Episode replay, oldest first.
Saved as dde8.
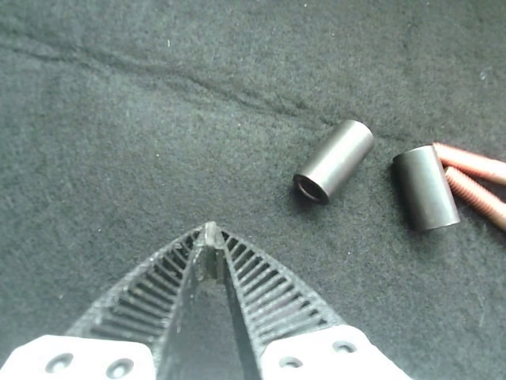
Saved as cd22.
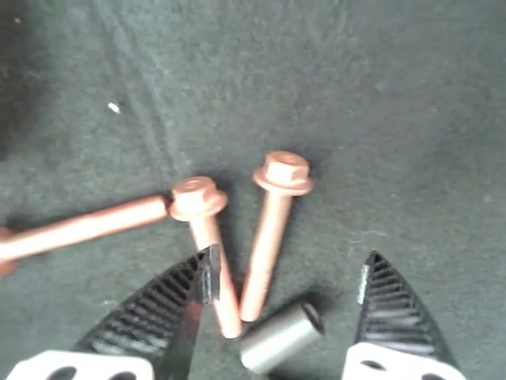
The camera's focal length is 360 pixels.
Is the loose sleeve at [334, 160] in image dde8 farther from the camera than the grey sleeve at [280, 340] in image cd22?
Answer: No.
